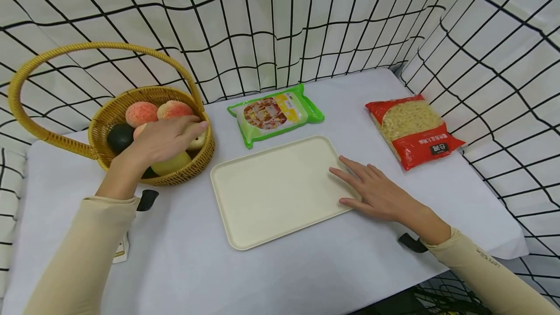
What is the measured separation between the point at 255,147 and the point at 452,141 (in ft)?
1.601

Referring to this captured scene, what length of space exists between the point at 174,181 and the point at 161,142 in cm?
13.1

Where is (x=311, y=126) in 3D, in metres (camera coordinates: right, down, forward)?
(0.058, -0.091, 0.571)

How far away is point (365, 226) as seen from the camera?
0.457m

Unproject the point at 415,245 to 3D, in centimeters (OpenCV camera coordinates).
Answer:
(24.6, 19.1, 41.7)

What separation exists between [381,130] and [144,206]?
0.556 meters

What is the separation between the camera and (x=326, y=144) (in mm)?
533

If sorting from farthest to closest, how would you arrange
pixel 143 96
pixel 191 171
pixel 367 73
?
1. pixel 367 73
2. pixel 143 96
3. pixel 191 171

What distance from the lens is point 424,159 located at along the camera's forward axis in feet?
1.683

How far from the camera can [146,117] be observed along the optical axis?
1.550ft

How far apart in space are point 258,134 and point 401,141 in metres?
0.352

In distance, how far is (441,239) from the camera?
0.361 m

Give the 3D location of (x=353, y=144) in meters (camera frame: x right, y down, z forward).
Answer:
(0.164, -0.036, 0.546)

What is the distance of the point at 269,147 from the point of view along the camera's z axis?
52.3 centimetres

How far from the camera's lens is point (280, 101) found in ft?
1.824

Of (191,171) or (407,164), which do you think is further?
(407,164)

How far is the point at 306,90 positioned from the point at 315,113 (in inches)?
4.70

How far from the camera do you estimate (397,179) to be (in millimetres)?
507

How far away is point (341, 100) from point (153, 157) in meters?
0.493

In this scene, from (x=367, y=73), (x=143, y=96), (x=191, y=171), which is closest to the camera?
(x=191, y=171)

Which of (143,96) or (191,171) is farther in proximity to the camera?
(143,96)

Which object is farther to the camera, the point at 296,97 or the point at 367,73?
the point at 367,73

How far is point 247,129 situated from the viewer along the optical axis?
52.1 cm
